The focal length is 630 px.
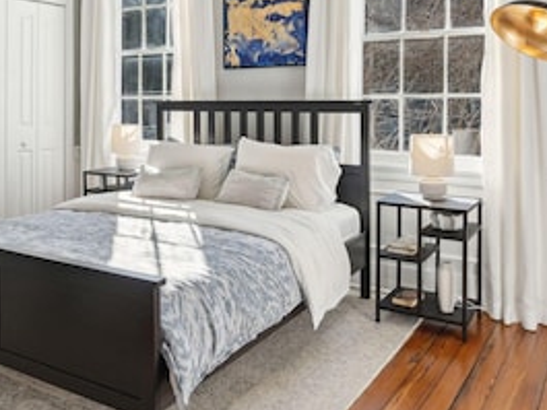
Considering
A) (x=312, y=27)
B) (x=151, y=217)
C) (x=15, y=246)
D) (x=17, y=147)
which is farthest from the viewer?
(x=17, y=147)

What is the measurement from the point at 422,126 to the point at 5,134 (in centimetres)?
326

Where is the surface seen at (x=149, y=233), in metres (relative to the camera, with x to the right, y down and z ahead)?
(-0.63, 0.14, 3.18)

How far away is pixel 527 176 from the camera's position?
3660mm

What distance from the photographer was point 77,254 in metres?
2.77

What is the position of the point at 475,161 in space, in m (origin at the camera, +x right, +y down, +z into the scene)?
(1.22, -0.29, 4.02)

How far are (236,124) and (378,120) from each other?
1.03m

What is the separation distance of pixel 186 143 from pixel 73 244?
186 centimetres

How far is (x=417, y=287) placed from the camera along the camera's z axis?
154 inches

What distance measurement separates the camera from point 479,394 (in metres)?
3.00

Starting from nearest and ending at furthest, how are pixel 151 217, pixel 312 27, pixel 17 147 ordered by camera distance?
pixel 151 217 < pixel 312 27 < pixel 17 147

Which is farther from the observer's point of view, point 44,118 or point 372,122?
point 44,118

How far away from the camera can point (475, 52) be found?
3964 millimetres

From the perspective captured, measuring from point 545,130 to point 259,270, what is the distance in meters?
1.85

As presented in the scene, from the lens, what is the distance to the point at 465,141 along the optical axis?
4033 millimetres

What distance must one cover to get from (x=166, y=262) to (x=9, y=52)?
314 cm

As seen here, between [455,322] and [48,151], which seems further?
[48,151]

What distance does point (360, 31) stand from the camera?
13.7 feet

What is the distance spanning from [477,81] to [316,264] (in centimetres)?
165

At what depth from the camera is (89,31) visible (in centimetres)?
528

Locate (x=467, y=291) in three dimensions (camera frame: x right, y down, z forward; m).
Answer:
(1.07, 0.46, 3.82)

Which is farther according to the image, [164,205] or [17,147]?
[17,147]

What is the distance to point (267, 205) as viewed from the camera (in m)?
3.72
